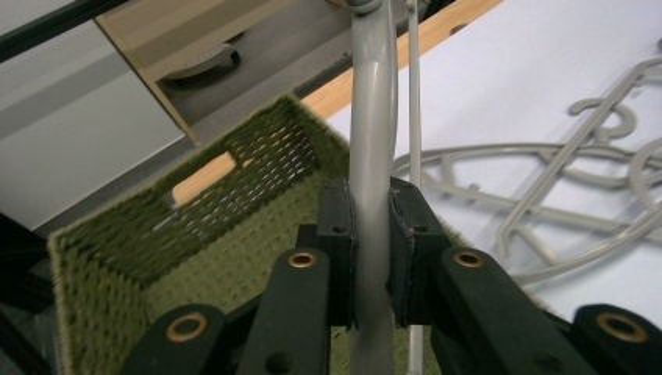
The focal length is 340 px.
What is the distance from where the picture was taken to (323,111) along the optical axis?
1.724ft

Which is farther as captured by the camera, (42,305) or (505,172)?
(42,305)

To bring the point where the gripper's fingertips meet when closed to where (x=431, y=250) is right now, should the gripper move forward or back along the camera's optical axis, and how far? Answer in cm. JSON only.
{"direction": "back", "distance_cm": 3.5}

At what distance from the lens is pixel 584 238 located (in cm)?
31.0

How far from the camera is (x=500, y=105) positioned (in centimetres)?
43.1

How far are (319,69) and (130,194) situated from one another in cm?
141.3

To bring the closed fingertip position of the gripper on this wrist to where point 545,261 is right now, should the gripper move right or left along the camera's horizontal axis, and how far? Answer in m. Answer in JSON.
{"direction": "right", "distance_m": 0.180}

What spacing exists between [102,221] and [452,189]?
0.346 meters

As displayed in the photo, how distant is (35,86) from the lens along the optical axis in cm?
105.2

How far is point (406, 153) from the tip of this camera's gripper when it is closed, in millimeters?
320

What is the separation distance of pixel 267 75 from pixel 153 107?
58.4cm

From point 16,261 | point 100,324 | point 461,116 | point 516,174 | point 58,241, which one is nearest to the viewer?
point 100,324

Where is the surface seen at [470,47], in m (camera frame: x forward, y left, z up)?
(0.514, -0.212, 0.213)

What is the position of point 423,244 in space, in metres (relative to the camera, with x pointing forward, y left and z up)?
(0.078, -0.021, -0.013)

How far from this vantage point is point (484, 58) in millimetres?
490

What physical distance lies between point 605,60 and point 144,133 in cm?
141.1

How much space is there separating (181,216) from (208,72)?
168.0cm

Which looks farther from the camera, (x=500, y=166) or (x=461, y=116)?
(x=461, y=116)

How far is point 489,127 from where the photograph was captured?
1.357 feet

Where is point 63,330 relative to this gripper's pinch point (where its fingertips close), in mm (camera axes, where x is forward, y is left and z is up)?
(123, 199, -93)

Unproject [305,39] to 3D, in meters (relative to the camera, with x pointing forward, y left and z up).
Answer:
(1.799, 0.142, 0.784)

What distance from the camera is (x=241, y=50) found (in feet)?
6.199

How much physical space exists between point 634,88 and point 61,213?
166.9cm

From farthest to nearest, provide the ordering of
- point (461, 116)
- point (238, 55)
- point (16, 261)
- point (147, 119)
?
point (238, 55) → point (147, 119) → point (16, 261) → point (461, 116)

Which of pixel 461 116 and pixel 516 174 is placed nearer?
pixel 516 174

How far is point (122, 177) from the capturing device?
135.5 cm

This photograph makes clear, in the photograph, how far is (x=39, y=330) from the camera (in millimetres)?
1035
